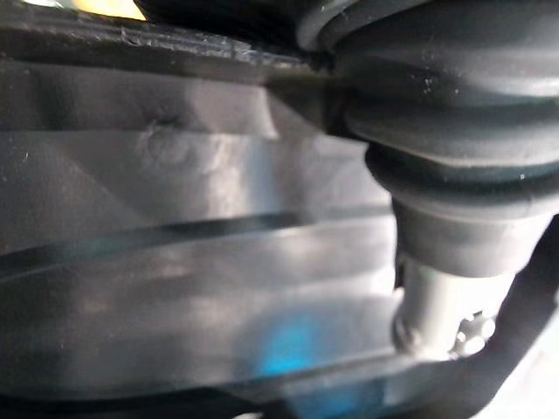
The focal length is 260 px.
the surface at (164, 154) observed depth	10.2 centimetres
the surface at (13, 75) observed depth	6.7 centimetres
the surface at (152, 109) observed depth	9.1 centimetres
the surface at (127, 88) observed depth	8.5 centimetres
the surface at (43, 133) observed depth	8.8 centimetres
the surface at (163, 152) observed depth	10.1 centimetres
